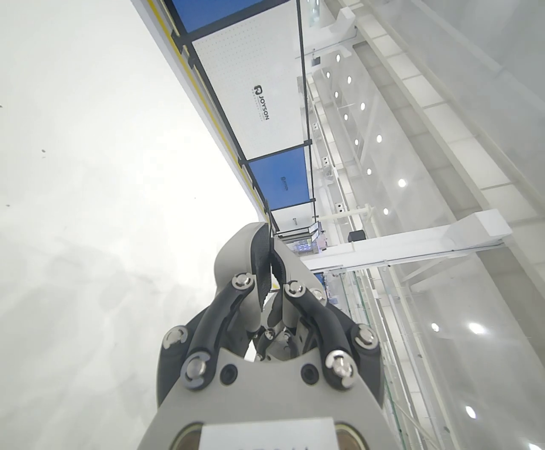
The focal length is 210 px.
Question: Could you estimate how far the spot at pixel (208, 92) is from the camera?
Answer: 200.7 cm

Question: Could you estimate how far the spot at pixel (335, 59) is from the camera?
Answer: 543.5 cm

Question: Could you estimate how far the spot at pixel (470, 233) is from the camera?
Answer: 282.9 cm

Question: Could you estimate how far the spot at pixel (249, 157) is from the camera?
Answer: 268.6 cm

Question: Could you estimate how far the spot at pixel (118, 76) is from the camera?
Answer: 22.0 cm

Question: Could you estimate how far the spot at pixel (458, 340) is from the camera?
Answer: 340.0 cm

